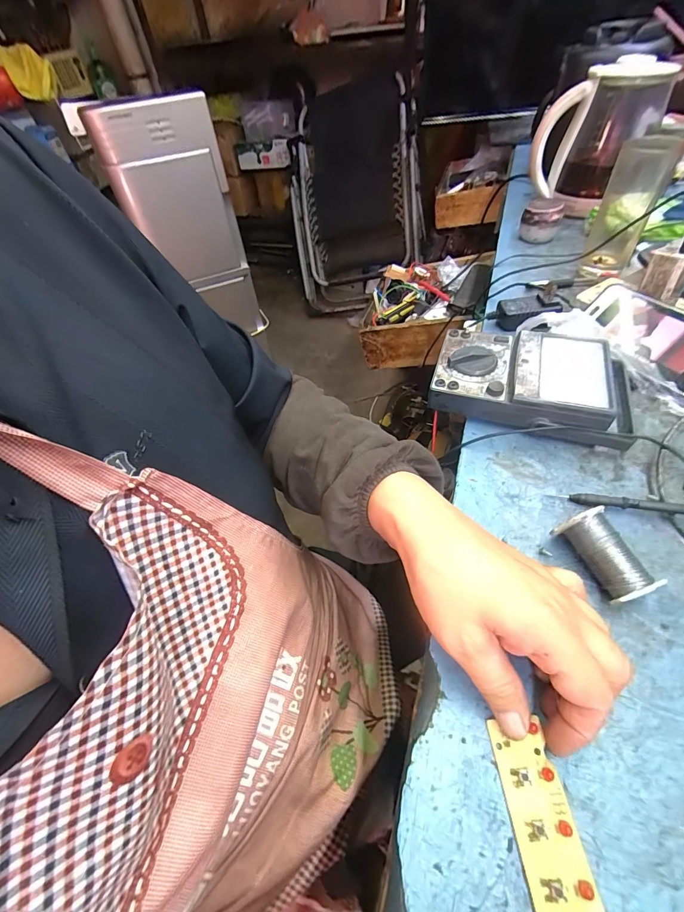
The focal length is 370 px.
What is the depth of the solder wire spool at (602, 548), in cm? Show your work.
Endpoints: (574, 516), (643, 596)
True span ≈ 7.7 cm
Apparent span = √((643 − 574)² + (596 − 516)²) = 106 px
Distance = focal length × true span ÷ apparent span = 370 × 7.7 ÷ 106 = 26.9 cm
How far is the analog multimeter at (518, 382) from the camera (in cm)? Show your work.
Endpoints: (435, 365), (629, 399)
True span ≈ 20.6 cm
Apparent span = √((629 − 435)² + (399 − 365)²) = 197 px
Distance = focal length × true span ÷ apparent span = 370 × 20.6 ÷ 197 = 38.7 cm
